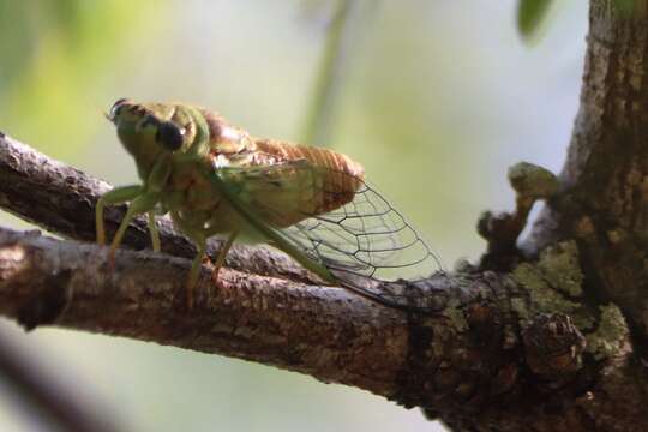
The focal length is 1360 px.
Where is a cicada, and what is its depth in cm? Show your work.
Position in the image: (262, 199)
Edges: (108, 118), (439, 267)
Span in pixels = √((439 - 108)² + (267 - 118)²) = 363 px
Actual span ≈ 3.7 cm
Depth = focal length · actual span / span in pixels = 1360 · 3.7 / 363 = 13.9 cm
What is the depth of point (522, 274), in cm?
14.5
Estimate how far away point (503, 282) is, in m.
0.142
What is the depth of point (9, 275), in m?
0.108
